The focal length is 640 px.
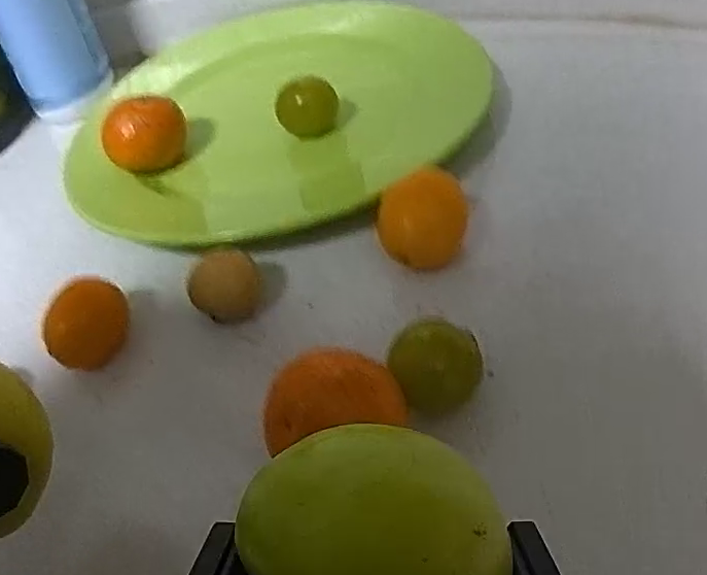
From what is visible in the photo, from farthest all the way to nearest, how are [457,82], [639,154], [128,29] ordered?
[128,29] → [457,82] → [639,154]

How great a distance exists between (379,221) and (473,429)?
83mm

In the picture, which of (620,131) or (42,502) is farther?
(620,131)

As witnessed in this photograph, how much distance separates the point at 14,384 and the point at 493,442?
13.7cm

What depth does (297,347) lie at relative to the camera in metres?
0.221

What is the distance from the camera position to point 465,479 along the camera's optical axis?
9.7cm

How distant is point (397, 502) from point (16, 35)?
0.368 metres

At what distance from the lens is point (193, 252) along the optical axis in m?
0.266

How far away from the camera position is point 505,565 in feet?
0.307

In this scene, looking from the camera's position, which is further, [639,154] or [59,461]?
[639,154]

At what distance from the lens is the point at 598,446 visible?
0.176 metres

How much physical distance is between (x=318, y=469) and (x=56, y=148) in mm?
343

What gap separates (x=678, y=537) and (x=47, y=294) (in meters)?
0.268

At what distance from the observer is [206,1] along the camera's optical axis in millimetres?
391

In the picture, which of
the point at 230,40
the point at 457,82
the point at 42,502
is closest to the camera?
the point at 42,502

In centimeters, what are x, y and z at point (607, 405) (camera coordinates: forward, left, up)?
(18.5, -8.0, -3.6)

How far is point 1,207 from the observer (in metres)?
0.331

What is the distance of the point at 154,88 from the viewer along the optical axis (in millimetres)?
352

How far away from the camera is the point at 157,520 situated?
0.183 meters

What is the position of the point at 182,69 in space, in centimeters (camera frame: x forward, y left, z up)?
(36.2, 10.3, 13.4)

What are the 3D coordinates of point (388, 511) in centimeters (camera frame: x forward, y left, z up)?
(8.9, -0.5, -3.3)

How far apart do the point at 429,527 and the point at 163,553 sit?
0.393ft

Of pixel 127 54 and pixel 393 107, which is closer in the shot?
pixel 393 107
